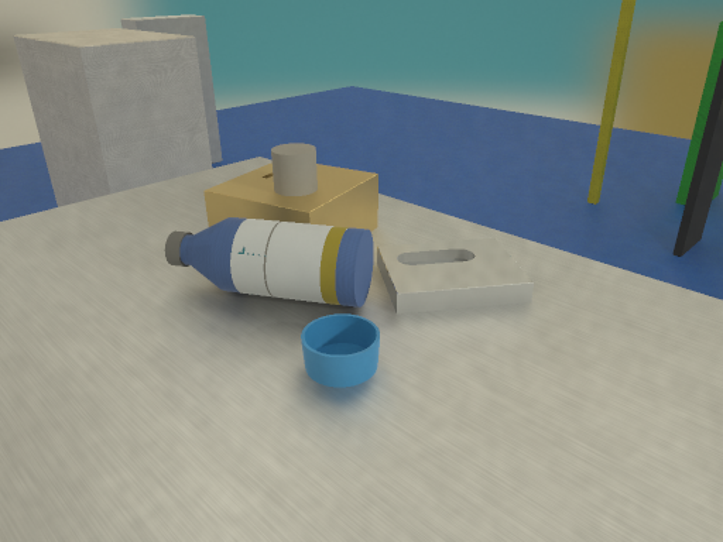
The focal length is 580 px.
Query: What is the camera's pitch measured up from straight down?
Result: 63 degrees.
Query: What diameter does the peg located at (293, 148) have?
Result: 4.1 cm.
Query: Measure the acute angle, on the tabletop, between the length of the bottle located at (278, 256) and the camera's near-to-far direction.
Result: 75 degrees.
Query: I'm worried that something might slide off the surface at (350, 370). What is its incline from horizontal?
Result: 86 degrees.
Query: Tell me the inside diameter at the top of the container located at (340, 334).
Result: 4.9 cm.
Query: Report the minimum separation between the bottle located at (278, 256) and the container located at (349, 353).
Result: 3.0 cm.
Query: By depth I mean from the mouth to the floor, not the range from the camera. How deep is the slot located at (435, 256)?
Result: 1.0 cm.
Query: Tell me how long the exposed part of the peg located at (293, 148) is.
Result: 3.9 cm.
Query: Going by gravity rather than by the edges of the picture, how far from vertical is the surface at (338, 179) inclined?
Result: 90 degrees.
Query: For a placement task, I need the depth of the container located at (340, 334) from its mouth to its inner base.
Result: 2.2 cm.
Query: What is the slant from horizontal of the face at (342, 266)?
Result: 63 degrees.
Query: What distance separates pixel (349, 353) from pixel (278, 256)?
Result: 9.7 cm.
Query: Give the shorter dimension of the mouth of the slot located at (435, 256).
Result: 2.6 cm.
